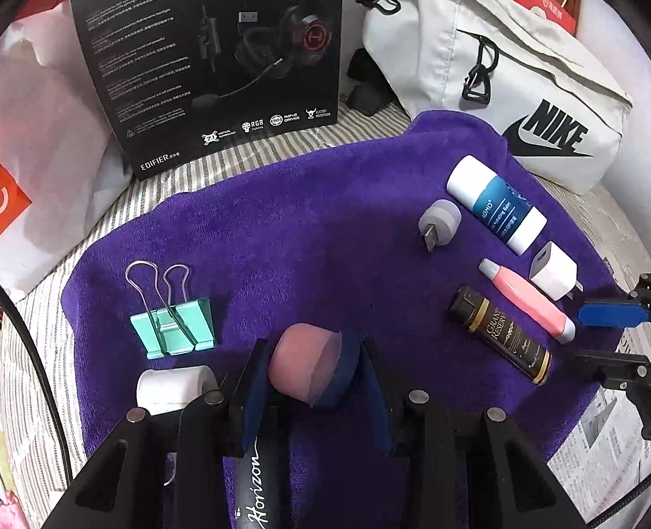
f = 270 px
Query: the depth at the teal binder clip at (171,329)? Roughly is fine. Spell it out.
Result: Eleven centimetres.
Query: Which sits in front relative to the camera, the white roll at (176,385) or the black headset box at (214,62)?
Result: The white roll.
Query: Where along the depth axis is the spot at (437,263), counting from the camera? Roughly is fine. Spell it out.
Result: Fifteen centimetres.
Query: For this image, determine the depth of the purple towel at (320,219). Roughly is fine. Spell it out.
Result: Seventeen centimetres.
